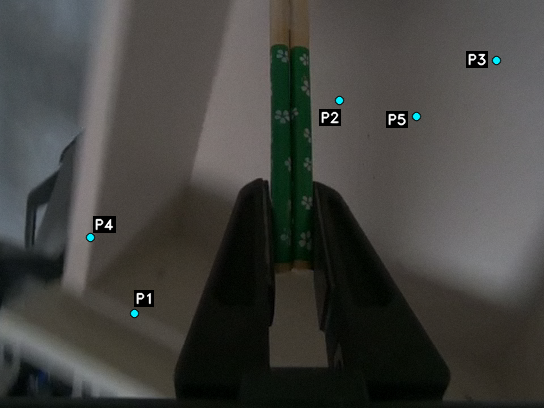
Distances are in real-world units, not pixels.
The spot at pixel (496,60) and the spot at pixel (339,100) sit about 0.112 metres from each other.
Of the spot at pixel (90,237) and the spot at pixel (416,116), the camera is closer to the spot at pixel (90,237).
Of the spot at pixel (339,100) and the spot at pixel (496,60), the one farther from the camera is the spot at pixel (339,100).
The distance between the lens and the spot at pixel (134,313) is 0.262 metres.
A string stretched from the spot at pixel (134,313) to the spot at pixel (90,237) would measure 0.063 metres.
